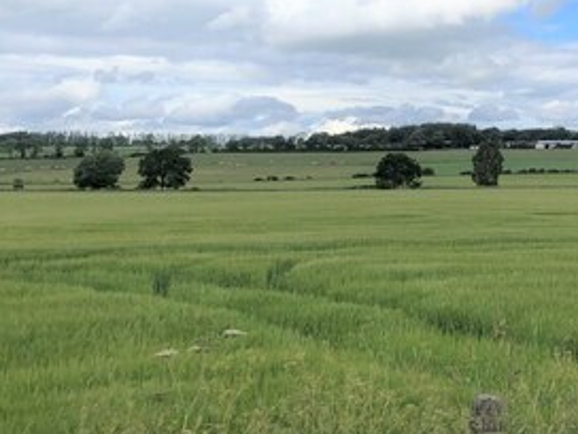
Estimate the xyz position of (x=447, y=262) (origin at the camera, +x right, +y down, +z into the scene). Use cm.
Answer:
(471, 138, 2804)

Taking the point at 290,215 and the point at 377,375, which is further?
the point at 290,215

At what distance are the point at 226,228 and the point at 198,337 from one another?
31671 mm

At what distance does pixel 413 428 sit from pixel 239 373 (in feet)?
17.7

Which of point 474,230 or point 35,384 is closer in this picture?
point 35,384

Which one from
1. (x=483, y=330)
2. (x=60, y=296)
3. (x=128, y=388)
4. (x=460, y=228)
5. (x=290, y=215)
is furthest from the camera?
(x=290, y=215)

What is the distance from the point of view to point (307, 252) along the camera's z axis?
33355 millimetres

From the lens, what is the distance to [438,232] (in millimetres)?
41822

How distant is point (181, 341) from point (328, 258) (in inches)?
586

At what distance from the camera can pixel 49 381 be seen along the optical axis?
12.3 meters

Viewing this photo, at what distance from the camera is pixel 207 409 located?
9.31 m

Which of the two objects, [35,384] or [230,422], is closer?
[230,422]

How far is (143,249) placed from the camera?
34570mm

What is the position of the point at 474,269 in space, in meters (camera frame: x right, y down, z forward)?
(5.11, 1.46, 25.83)

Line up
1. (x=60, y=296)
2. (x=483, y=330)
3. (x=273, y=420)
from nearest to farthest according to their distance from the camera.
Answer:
(x=273, y=420) < (x=483, y=330) < (x=60, y=296)

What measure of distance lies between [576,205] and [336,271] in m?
46.0

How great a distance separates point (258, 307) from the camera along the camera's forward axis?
19935mm

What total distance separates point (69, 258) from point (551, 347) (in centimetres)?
2124

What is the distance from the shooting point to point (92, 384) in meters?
12.1

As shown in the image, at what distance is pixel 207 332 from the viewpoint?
53.4ft

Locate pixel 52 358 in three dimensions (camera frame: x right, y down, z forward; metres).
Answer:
(-3.23, 1.94, 14.16)

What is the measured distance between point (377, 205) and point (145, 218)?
19321 mm

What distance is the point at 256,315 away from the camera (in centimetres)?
1886
